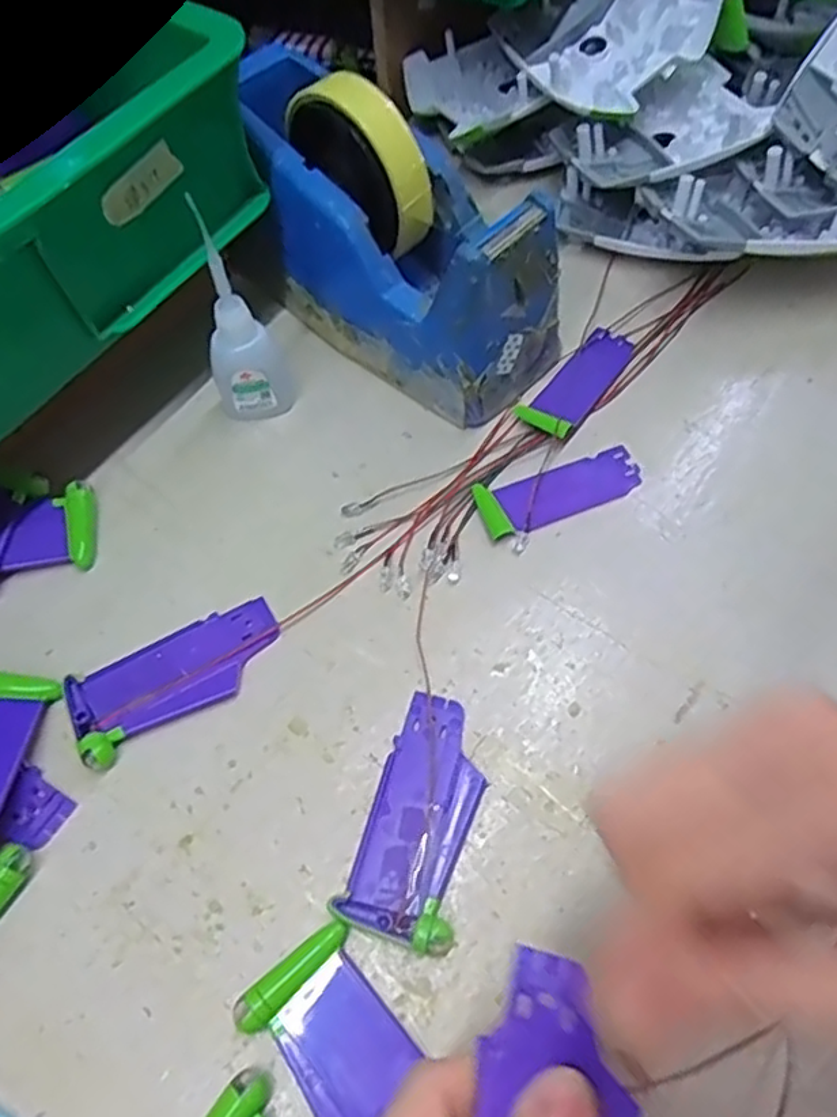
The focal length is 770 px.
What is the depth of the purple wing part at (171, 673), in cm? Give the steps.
Edges: (70, 721), (280, 630)
True size ≈ 9.6 cm
Apparent size = sqrt((280 - 70)^2 + (721 - 630)^2) = 229 px
Depth = focal length * true size / apparent size = 770 * 9.6 / 229 = 32.3 cm
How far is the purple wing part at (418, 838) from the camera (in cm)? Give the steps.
Edges: (460, 704), (370, 932)
True size ≈ 9.3 cm
Apparent size = sqrt((460 - 370)^2 + (932 - 704)^2) = 245 px
Depth = focal length * true size / apparent size = 770 * 9.3 / 245 = 29.2 cm
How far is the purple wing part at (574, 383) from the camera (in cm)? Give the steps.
Edges: (534, 428), (627, 339)
True size ≈ 6.6 cm
Apparent size = sqrt((627 - 534)^2 + (428 - 339)^2) = 129 px
Depth = focal length * true size / apparent size = 770 * 6.6 / 129 = 39.4 cm
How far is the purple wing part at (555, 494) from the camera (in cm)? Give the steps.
Edges: (478, 514), (639, 468)
True size ≈ 7.9 cm
Apparent size = sqrt((639 - 478)^2 + (514 - 468)^2) = 167 px
Depth = focal length * true size / apparent size = 770 * 7.9 / 167 = 36.4 cm
